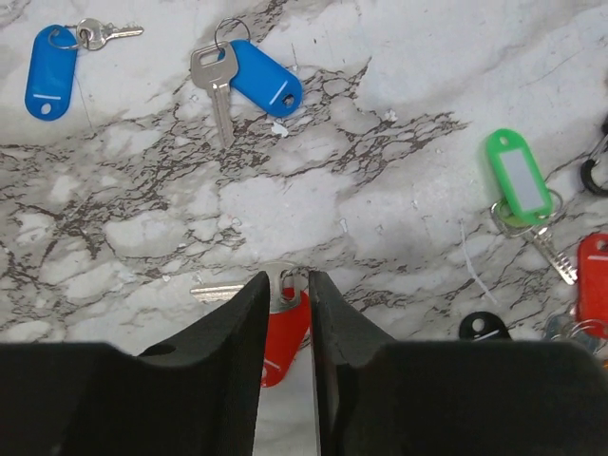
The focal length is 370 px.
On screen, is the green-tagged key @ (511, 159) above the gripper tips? yes
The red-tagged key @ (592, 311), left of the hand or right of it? right
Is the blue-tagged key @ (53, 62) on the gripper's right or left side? left
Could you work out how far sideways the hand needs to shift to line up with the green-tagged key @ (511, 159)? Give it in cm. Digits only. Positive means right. 10.5
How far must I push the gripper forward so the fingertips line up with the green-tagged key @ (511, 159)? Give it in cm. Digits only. 5.7
